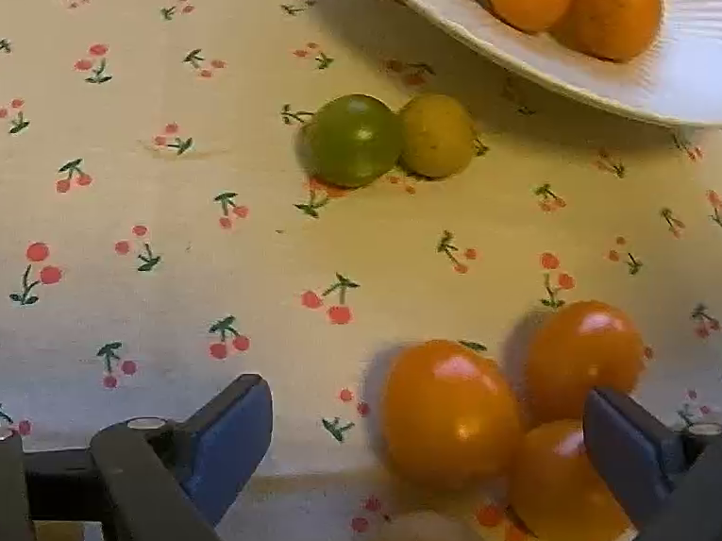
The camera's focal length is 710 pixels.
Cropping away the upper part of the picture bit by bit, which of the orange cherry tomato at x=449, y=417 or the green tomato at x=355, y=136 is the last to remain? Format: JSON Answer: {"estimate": "the orange cherry tomato"}
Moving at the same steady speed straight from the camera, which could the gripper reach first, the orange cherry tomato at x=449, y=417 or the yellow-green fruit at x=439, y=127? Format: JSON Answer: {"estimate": "the orange cherry tomato"}
